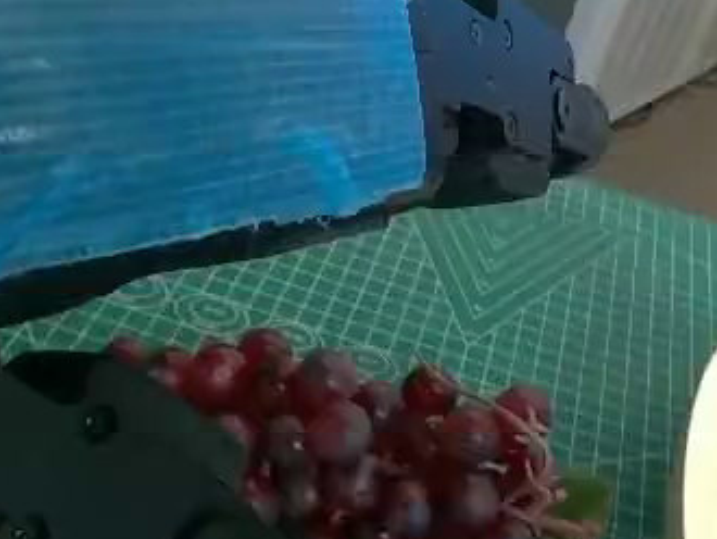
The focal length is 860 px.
Q1. How much distance separates the camera from the grapes at (381, 472)? Use metres. Reply in plain English.
A1. 0.235 m or so.

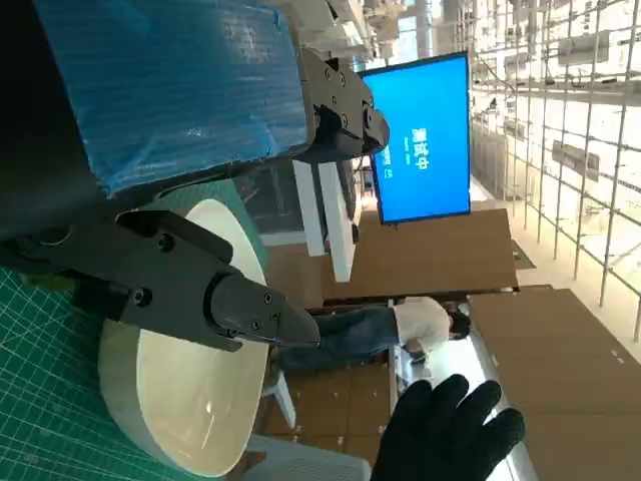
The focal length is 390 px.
Q2. How much distance separates the camera from the plate at (181, 402)? Use metres. Reply in plain English.
A2. 0.375 m or so.

